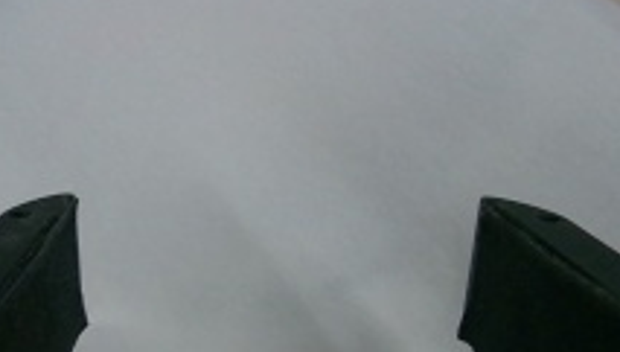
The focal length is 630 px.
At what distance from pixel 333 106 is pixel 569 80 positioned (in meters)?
0.066

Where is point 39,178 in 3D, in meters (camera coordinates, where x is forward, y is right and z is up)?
(0.160, -0.072, -0.001)

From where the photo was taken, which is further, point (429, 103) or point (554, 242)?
point (429, 103)

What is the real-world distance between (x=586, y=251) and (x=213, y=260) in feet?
0.295

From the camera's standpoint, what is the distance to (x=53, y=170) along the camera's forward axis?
0.161m

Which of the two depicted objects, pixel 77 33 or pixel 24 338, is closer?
pixel 24 338

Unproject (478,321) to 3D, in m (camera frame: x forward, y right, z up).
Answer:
(0.102, 0.026, -0.023)

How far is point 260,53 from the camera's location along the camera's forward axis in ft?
0.606

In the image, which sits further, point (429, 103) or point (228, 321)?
point (429, 103)

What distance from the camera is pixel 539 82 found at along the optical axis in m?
0.188

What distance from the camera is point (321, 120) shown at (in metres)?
0.176

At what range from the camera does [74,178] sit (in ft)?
0.528

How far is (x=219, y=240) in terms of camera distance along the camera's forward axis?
156 millimetres

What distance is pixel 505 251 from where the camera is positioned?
9.6 cm

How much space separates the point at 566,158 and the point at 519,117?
0.63 inches

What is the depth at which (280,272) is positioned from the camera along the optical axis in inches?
6.07

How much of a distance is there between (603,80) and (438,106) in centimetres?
4.8

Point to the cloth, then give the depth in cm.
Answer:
[254,138], 17.1 cm
